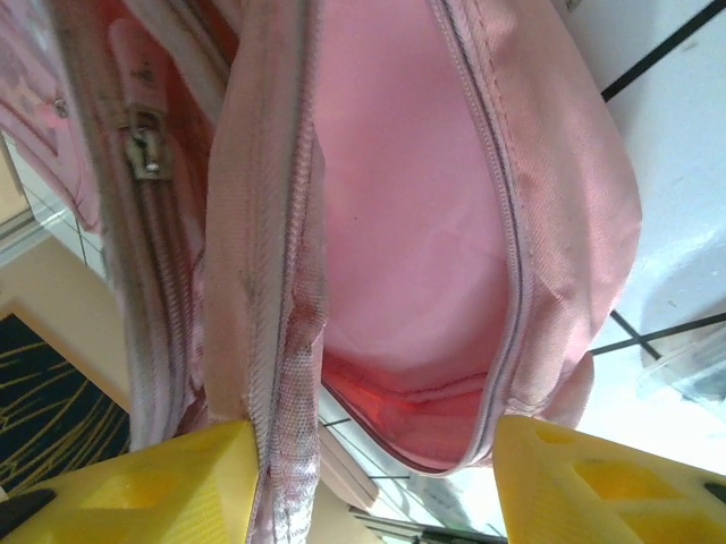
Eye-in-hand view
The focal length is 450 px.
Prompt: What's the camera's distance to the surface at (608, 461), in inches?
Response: 2.7

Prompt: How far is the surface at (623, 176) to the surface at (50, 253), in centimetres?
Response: 84.1

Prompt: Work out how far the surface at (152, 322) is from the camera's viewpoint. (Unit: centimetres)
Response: 10.8

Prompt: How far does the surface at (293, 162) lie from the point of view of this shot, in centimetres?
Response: 8.2

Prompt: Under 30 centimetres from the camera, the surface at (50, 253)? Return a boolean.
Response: False

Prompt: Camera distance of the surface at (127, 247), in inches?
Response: 4.2

